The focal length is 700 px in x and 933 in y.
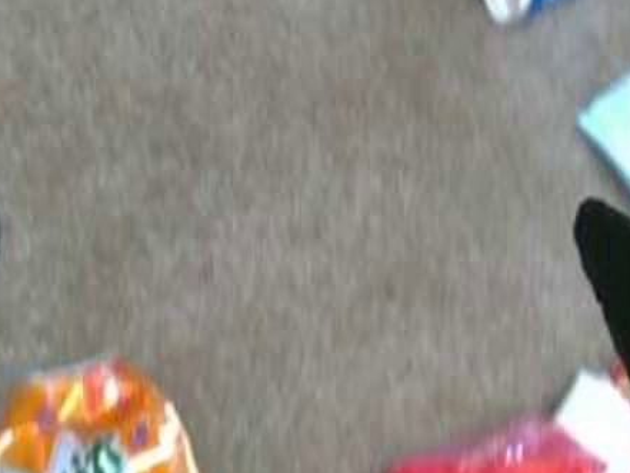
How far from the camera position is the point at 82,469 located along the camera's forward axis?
278 mm

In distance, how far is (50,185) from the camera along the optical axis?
363mm

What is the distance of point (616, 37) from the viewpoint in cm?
58.3

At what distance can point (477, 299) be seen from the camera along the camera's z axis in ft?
1.410

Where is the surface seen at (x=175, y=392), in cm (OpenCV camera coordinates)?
(-7.1, 5.9, 34.3)

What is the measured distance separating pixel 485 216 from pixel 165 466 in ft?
0.826

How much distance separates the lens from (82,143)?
379mm

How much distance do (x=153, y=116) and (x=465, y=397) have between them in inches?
8.50

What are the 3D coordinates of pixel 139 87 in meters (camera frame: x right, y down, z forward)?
(-0.107, -0.067, 0.408)

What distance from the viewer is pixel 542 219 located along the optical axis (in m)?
0.473

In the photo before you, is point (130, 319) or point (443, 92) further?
point (443, 92)

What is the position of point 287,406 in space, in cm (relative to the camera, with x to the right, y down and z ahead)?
(-1.5, 6.6, 36.0)

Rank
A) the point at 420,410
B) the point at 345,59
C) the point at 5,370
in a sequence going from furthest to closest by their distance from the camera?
the point at 345,59 → the point at 420,410 → the point at 5,370

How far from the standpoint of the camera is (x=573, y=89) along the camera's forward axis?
21.20 inches

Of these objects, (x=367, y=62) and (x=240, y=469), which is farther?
(x=367, y=62)

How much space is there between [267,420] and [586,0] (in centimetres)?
40.2

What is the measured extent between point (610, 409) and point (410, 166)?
0.510ft

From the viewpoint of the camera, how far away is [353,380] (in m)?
0.380

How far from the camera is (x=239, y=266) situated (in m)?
0.383

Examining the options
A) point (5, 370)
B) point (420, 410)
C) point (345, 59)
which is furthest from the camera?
point (345, 59)

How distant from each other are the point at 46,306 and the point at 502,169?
30.2 cm

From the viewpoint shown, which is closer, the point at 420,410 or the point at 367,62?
the point at 420,410

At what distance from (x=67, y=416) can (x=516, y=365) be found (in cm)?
26.2
